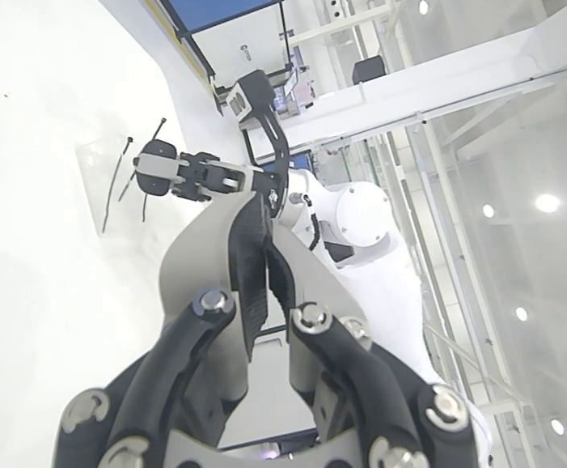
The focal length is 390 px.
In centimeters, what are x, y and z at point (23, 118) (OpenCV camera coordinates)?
(-20.7, -9.1, 27.4)

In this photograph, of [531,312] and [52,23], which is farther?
[531,312]

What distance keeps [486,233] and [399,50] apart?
8.598ft

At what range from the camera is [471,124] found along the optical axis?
166.77 inches

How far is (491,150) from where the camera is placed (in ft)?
13.65

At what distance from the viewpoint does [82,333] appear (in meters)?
0.29

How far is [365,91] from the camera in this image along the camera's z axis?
3363 mm

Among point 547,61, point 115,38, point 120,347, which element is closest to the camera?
point 120,347

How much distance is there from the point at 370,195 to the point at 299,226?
0.284 ft

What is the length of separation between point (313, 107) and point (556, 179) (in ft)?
7.57

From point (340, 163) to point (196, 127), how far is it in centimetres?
289.4

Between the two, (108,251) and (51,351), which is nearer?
(51,351)

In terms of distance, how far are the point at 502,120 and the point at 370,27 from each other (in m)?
2.30

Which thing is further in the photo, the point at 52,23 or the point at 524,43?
the point at 524,43

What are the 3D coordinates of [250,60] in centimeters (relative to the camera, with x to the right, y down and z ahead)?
(-32.2, -168.3, 345.6)

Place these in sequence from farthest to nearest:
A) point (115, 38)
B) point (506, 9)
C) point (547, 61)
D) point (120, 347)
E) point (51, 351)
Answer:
point (506, 9) > point (547, 61) > point (115, 38) > point (120, 347) > point (51, 351)

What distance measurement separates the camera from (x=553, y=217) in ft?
11.70

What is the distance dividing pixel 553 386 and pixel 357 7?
5.25 m

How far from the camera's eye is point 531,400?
462.0 centimetres

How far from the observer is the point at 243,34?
10.030 ft

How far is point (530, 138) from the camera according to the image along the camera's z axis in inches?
140.79

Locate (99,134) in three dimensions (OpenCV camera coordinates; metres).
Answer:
(-0.205, -0.111, 0.392)

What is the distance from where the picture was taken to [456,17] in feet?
12.51
